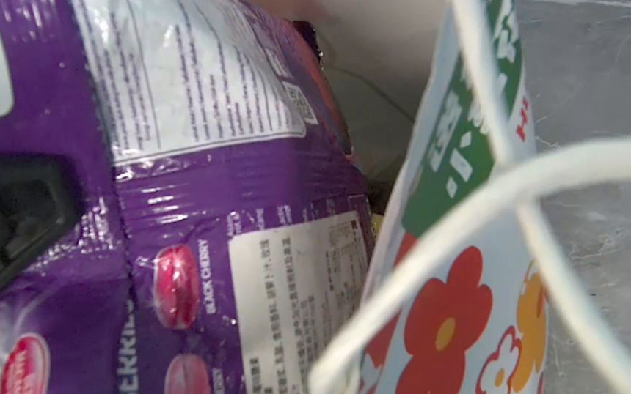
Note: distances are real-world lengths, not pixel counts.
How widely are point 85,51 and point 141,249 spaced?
4.1 centimetres

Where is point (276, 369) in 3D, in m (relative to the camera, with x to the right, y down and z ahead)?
(-0.009, 0.038, 0.120)

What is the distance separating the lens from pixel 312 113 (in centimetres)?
13.2

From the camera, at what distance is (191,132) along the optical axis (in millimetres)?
111

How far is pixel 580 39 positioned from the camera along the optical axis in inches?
13.91

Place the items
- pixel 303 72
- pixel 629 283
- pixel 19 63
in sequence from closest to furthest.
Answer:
pixel 19 63
pixel 303 72
pixel 629 283

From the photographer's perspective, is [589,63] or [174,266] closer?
[174,266]

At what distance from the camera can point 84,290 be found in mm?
108

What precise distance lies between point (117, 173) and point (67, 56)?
25 millimetres

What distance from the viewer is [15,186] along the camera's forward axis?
98mm

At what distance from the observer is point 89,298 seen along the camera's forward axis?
0.11 meters

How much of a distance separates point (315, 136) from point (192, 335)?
0.180ft

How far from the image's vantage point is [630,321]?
0.29 metres

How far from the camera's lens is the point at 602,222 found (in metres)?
0.31

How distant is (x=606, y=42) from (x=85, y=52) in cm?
36.1

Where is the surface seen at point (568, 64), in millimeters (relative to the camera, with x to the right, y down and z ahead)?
(183, -91, 351)

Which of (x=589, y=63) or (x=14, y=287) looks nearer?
(x=14, y=287)

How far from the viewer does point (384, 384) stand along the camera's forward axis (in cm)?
10.5

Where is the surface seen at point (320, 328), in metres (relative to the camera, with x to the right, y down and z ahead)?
(0.001, 0.030, 0.125)

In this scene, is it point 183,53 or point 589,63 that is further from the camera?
point 589,63

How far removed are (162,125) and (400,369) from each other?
73mm

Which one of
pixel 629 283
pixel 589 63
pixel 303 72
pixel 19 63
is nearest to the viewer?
pixel 19 63

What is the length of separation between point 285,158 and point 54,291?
0.187 ft
